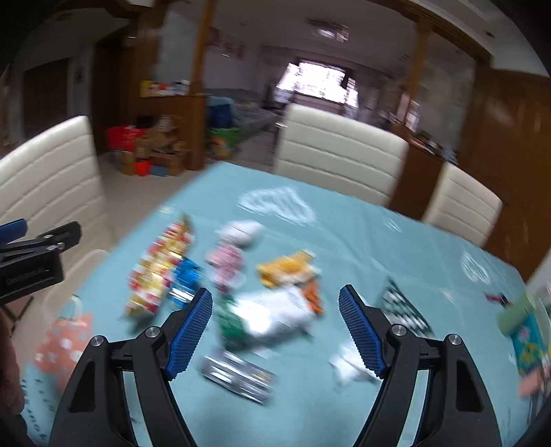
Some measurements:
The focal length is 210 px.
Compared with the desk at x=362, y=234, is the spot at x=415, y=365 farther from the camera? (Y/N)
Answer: N
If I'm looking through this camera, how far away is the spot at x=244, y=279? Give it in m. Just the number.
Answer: 0.294
